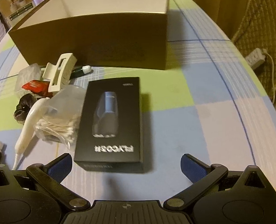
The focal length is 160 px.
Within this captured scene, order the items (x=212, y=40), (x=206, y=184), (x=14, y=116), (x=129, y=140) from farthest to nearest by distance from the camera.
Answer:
(x=212, y=40)
(x=14, y=116)
(x=129, y=140)
(x=206, y=184)

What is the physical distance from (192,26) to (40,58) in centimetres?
38.7

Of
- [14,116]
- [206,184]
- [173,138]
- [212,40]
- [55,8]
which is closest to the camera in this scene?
[206,184]

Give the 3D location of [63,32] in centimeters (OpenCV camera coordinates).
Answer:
(-13.8, -15.4, 26.9)

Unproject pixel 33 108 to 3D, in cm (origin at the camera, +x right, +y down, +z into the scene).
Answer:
(-16.9, -0.6, 23.1)

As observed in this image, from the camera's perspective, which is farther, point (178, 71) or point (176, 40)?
point (176, 40)

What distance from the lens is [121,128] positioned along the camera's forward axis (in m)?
0.205

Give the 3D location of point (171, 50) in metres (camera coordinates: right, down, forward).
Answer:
(0.070, -0.129, 0.327)

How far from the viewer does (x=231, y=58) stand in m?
0.307

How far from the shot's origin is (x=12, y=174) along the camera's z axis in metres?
0.062

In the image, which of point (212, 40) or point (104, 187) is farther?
point (212, 40)

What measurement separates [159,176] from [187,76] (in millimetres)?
181

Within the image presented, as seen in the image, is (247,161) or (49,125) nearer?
(247,161)

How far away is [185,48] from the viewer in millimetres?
328

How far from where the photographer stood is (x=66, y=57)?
0.983 feet

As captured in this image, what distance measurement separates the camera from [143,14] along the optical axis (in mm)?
218

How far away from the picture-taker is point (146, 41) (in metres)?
0.263

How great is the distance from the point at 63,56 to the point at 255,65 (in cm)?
69.7

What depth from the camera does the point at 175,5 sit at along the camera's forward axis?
44.2cm

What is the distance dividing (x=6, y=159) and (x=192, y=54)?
0.417m

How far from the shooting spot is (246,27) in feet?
2.193

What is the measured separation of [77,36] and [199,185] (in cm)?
30.9

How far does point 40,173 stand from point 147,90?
0.227 m
